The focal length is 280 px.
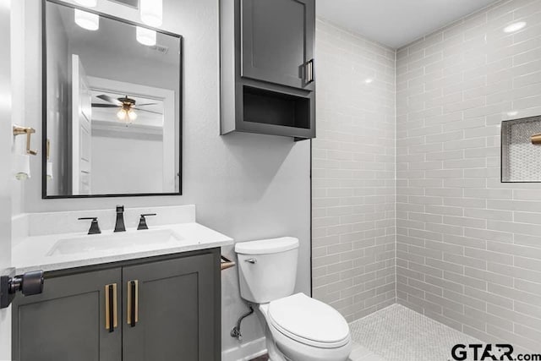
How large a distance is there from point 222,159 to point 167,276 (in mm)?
869

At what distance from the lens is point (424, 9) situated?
2107 mm

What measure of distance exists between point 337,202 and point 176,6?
1.79 metres

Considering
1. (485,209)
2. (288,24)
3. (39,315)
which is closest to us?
(39,315)

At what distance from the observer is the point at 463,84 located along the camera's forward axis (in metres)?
2.21

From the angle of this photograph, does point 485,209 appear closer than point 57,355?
No

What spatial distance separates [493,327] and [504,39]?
6.84 feet

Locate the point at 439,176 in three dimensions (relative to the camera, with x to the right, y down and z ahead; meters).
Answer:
(1.43, -0.04, 2.36)

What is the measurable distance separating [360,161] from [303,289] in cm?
119

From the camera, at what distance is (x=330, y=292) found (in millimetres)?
2287

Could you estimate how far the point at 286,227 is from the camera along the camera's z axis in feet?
6.83

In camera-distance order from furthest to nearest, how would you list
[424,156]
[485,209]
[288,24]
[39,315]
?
[424,156] → [485,209] → [288,24] → [39,315]

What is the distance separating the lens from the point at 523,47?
6.23 feet

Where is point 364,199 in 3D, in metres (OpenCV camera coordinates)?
(0.84, 0.17, 2.50)

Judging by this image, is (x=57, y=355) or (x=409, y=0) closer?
(x=57, y=355)

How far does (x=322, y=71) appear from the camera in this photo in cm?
224

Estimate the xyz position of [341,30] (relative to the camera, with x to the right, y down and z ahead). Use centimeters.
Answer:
(60, -126, 235)

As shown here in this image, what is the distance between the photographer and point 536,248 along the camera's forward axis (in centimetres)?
185

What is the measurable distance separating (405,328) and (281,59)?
228cm

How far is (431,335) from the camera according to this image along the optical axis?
2.18 metres

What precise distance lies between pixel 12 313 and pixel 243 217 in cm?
120

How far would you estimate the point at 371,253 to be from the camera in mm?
2543

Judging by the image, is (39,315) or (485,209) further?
(485,209)
